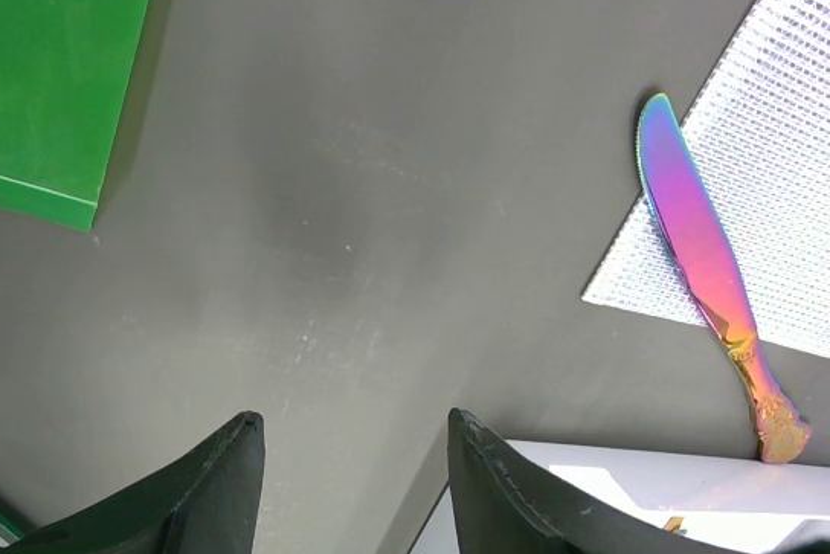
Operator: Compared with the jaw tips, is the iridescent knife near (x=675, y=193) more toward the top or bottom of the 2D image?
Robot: top
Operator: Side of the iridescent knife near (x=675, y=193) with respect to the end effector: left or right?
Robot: right
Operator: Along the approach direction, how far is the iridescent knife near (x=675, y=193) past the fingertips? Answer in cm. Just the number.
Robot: 7.4
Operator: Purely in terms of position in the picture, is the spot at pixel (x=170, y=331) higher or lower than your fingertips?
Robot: higher
